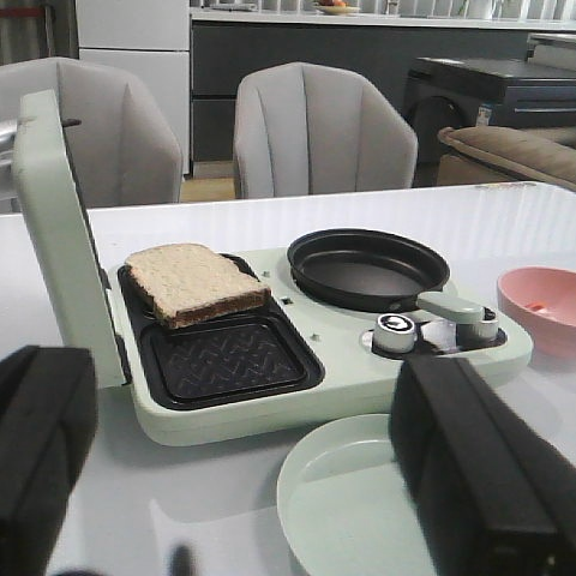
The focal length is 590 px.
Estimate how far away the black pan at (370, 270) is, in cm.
62.4
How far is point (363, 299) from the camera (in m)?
0.540
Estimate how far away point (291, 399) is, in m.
0.429
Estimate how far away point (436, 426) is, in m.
0.091
